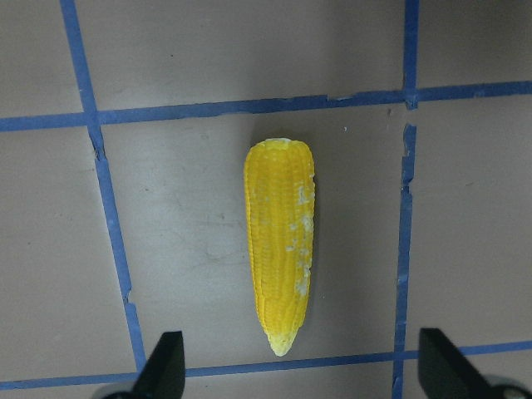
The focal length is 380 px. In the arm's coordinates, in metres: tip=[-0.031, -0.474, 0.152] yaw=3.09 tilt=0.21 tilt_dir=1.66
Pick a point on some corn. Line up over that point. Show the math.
Corn: pixel (279, 164)
Going straight down, the gripper lands at: (280, 232)
Gap right in the picture ≈ 0.000 m
Gap up in the picture ≈ 0.048 m
Picture right, in the arm's axes = (cos(yaw), sin(yaw)) = (cos(3.09), sin(3.09)) = (-0.999, 0.052)
Picture up, in the arm's axes = (-sin(yaw), cos(yaw)) = (-0.052, -0.999)
Move = gap right · picture right + gap up · picture up = 0.000 · (-0.999, 0.052) + 0.048 · (-0.052, -0.999) = (-0.002, -0.048) m
Goal = tip + move = (-0.031, -0.474) + (-0.002, -0.048) = (-0.033, -0.522) m
Length of the move = √((-0.002)² + (-0.048)²) = 0.048 m
Lined up already (within 0.02 m)? 0.048 ≥ 0.02, so no
